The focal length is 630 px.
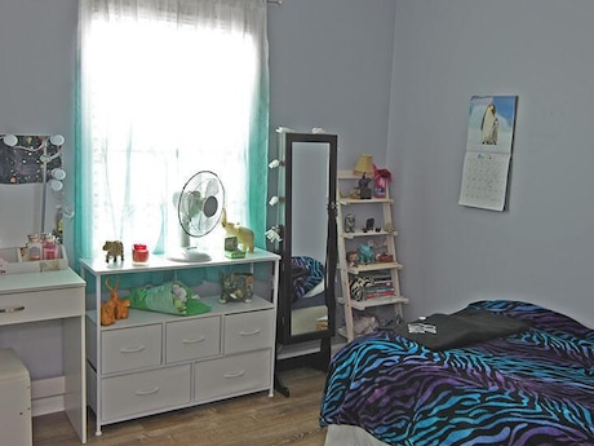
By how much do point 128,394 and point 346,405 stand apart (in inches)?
44.5

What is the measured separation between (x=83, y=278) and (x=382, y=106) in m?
2.31

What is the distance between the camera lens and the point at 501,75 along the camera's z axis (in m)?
3.61

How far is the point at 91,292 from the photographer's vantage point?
345 cm

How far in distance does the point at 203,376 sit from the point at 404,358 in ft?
3.94

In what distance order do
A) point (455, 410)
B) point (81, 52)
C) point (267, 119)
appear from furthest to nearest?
1. point (267, 119)
2. point (81, 52)
3. point (455, 410)

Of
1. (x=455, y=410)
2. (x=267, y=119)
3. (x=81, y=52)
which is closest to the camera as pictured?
(x=455, y=410)

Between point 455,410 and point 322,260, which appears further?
point 322,260

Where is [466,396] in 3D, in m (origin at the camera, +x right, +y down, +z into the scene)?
(0.66, 0.67, 2.47)

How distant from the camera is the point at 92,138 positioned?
3.25 metres

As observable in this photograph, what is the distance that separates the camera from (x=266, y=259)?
11.8 feet

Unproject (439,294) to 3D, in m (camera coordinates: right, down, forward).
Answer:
(0.92, 0.46, 4.09)

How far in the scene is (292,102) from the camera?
3969mm

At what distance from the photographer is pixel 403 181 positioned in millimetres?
4325

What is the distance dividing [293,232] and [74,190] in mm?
1276

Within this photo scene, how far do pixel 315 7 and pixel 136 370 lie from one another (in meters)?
2.42

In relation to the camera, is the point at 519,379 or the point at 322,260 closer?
the point at 519,379

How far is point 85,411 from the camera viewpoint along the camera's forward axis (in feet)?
10.2

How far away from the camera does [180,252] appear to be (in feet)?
11.6

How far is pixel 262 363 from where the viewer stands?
3.65 meters

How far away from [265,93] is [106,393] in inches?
73.6

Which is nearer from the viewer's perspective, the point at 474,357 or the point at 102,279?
the point at 474,357

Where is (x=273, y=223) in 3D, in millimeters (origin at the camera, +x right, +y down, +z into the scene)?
(-152, 0, 4015)
